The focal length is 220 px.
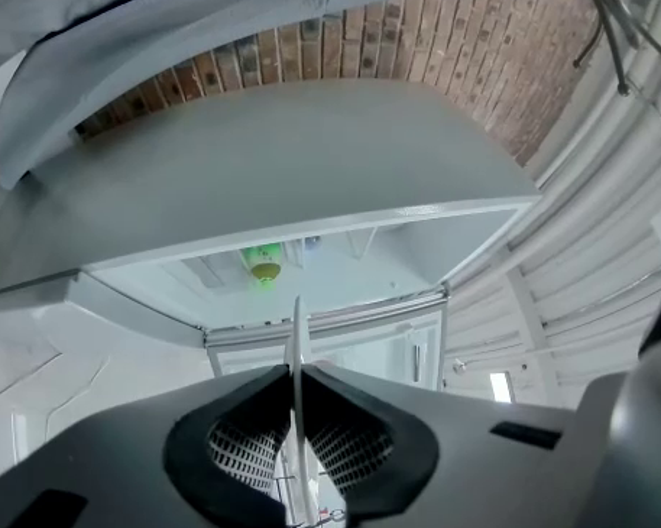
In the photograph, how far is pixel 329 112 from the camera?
1.284ft

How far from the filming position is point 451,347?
2758mm

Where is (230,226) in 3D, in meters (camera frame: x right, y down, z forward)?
(-0.121, -0.046, 0.246)

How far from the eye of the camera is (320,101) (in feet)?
1.360

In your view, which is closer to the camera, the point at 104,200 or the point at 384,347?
the point at 104,200

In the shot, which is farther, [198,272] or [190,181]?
[198,272]

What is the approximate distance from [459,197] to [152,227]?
0.441m

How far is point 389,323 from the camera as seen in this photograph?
67.4 cm

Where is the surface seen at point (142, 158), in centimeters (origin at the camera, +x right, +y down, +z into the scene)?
(-35.8, -20.9, 30.5)

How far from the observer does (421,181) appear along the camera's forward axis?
30.9 centimetres

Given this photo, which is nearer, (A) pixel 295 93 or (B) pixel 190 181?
(B) pixel 190 181

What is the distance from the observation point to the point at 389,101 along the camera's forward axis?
44.2 centimetres

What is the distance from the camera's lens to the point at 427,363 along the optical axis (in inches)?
29.34

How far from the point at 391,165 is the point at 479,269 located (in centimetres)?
214.0

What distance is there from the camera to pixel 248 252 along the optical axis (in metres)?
0.610

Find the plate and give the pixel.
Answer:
[297,326]

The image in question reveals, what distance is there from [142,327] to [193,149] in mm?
355

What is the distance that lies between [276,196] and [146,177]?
0.248m
